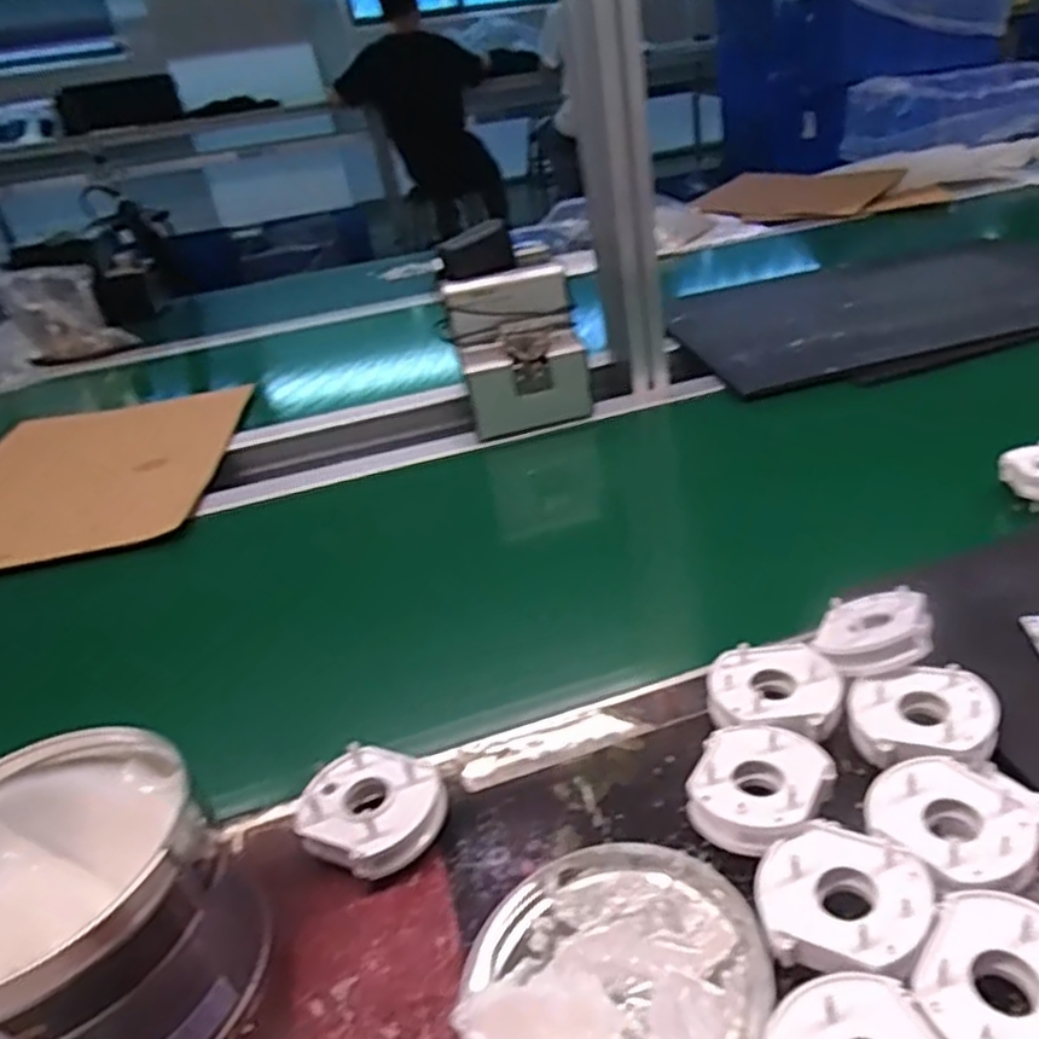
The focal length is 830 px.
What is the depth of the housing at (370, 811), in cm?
43.5
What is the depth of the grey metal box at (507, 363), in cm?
85.3
